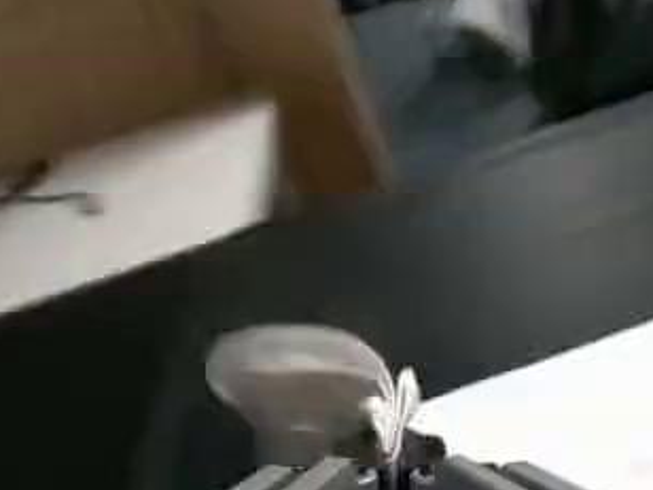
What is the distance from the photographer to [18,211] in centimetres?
102.3

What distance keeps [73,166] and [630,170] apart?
928mm

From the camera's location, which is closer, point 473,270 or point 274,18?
point 473,270

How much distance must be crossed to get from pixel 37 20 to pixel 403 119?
2.25 meters

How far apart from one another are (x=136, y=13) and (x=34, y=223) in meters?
0.57

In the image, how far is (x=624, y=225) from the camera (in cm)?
43.4

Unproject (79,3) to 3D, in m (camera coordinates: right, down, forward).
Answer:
(-0.447, -0.438, 1.310)

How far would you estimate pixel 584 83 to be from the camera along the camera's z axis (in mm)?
1597

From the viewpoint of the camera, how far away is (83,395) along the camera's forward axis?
48.0cm

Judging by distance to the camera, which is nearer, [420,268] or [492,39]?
[420,268]

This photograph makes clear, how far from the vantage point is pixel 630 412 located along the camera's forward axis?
299 mm

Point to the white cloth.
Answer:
(319, 387)

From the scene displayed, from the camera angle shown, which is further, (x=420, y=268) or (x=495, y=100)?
(x=495, y=100)

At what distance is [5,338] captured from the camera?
2.025ft

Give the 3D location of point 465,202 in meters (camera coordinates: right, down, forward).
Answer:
(0.107, -0.032, 0.535)

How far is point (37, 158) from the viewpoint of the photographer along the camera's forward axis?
4.542 ft

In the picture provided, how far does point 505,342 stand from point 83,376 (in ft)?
0.99

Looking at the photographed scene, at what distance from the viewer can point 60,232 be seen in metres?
0.86
